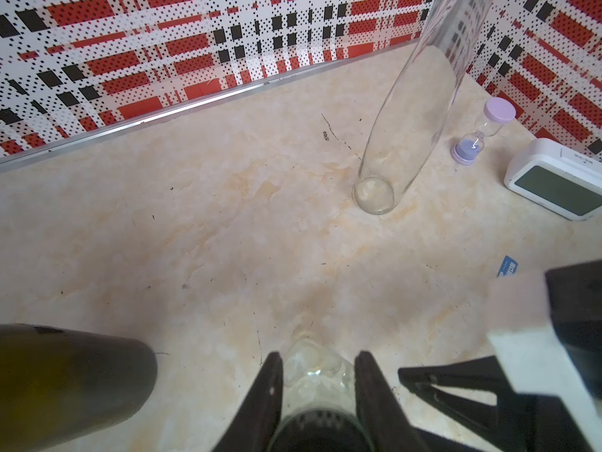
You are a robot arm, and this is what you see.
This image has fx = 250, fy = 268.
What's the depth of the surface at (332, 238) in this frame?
Roughly 371 millimetres.
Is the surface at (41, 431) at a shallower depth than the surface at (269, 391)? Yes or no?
No.
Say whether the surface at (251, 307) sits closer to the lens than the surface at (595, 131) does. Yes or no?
Yes.
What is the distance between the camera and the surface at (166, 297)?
Roughly 333 millimetres.
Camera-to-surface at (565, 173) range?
Roughly 346 millimetres.
